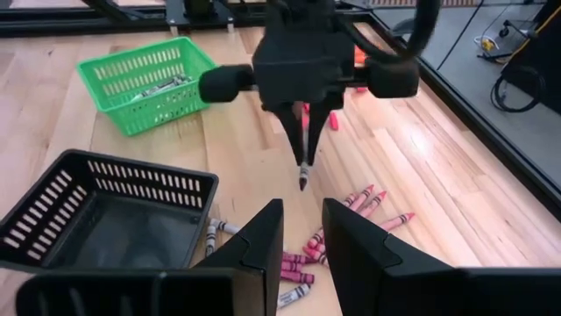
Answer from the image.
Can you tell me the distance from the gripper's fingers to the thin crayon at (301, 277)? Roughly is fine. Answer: 18cm
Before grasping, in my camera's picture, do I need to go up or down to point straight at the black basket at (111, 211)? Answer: Down
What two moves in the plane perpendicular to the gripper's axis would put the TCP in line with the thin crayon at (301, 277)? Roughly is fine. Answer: Right by 1cm, then down by 14cm
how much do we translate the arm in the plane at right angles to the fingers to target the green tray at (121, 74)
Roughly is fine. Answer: Left by 24cm, then up by 3cm
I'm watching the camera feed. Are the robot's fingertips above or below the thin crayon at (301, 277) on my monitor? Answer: Above
